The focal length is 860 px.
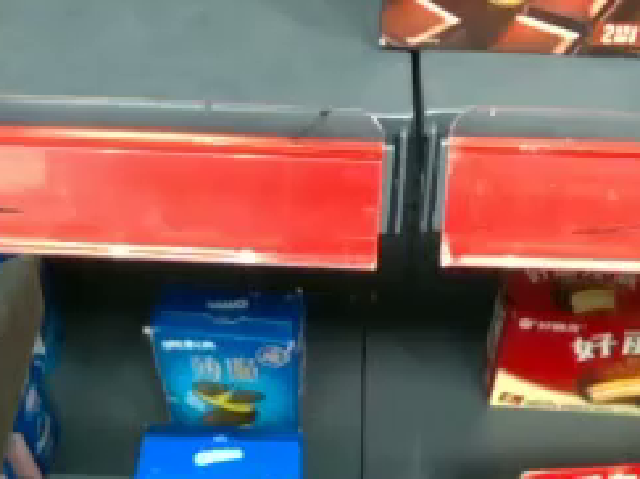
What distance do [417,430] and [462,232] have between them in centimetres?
41.4

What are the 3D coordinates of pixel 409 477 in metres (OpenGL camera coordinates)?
(0.065, -0.174, -0.619)

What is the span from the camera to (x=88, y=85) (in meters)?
0.26

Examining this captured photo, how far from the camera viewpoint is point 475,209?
10.09 inches

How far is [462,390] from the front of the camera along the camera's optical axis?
0.67m

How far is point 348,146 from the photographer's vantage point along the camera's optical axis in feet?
0.82

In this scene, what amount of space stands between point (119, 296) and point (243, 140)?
0.47m

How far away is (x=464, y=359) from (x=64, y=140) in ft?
1.60

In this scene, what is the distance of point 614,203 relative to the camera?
0.835 feet

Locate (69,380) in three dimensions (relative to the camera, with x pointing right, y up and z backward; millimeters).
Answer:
(-189, -107, -649)

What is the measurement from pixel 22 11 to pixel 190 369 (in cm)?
31.8

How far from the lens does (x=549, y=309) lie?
23.27 inches

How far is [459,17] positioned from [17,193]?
0.468ft

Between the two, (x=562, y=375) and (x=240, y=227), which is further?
(x=562, y=375)

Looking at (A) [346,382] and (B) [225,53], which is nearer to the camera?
(B) [225,53]

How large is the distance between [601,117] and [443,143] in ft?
0.15

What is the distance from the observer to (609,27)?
26.8 cm

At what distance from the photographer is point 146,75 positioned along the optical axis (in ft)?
0.87

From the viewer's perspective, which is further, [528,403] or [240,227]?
[528,403]

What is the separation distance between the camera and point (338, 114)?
25.4cm

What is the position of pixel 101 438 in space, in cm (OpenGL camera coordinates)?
(-15.8, -14.4, -61.7)
